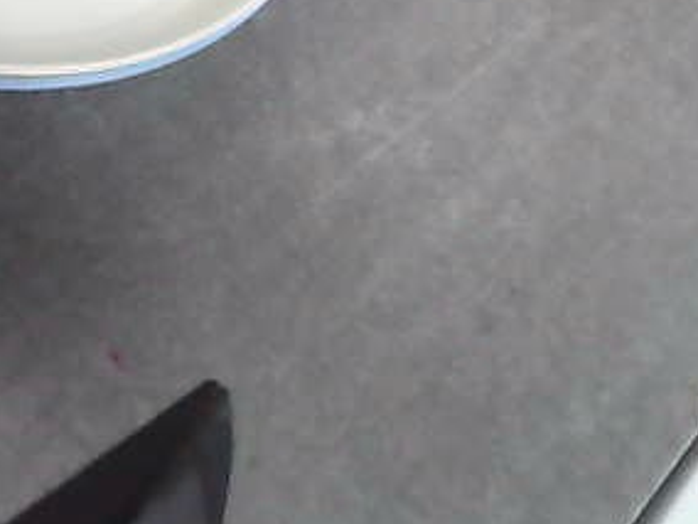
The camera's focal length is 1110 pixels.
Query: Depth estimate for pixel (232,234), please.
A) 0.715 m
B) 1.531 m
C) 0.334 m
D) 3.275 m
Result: C) 0.334 m
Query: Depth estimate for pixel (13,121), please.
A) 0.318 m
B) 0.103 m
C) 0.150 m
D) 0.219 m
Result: A) 0.318 m
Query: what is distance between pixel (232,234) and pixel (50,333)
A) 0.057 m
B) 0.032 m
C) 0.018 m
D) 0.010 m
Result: A) 0.057 m
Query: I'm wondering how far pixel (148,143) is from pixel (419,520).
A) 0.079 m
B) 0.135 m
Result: B) 0.135 m
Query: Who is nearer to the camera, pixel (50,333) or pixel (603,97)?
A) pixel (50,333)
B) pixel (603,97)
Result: A) pixel (50,333)
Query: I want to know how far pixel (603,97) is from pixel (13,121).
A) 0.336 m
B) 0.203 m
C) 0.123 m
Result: B) 0.203 m
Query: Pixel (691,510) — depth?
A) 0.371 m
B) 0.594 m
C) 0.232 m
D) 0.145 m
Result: A) 0.371 m
